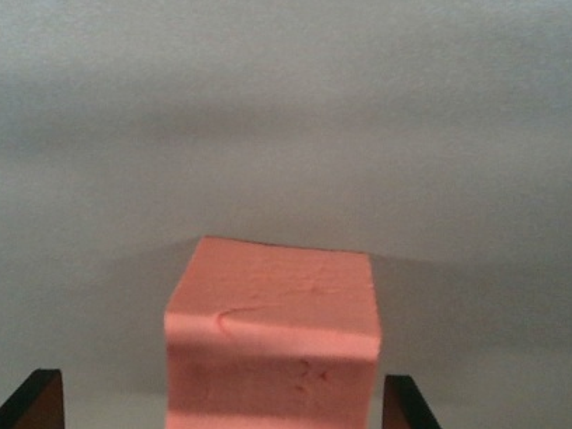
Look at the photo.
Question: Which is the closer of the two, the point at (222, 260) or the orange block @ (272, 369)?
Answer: It looks like the orange block @ (272, 369) is nearer.

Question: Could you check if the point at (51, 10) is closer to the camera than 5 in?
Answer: No.

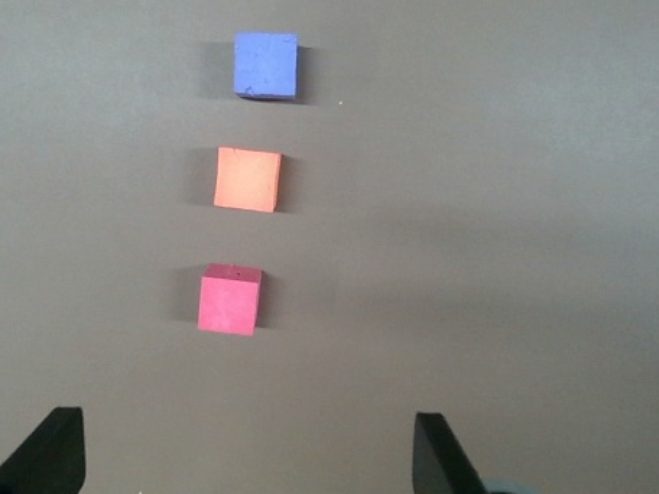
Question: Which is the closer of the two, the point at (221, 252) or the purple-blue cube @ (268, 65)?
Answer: It looks like the purple-blue cube @ (268, 65) is nearer.

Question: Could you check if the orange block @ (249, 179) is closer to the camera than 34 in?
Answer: Yes.

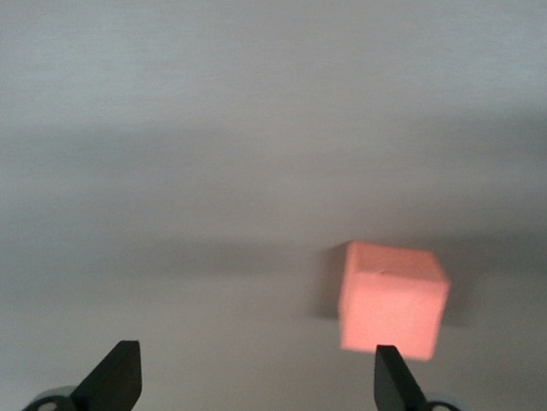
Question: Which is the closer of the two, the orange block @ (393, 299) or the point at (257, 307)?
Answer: It looks like the orange block @ (393, 299) is nearer.

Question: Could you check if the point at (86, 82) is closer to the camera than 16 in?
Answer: Yes.

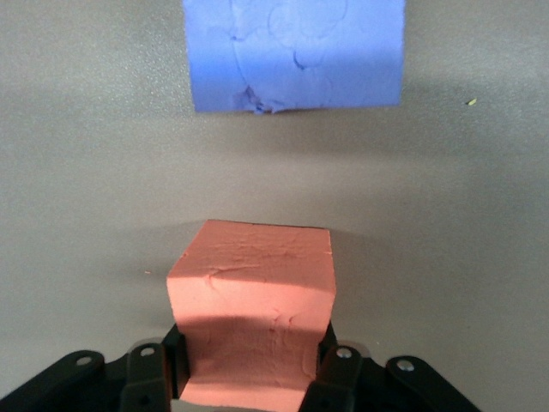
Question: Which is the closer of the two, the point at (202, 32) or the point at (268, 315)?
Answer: It looks like the point at (202, 32) is nearer.

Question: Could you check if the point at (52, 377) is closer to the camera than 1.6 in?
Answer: No.

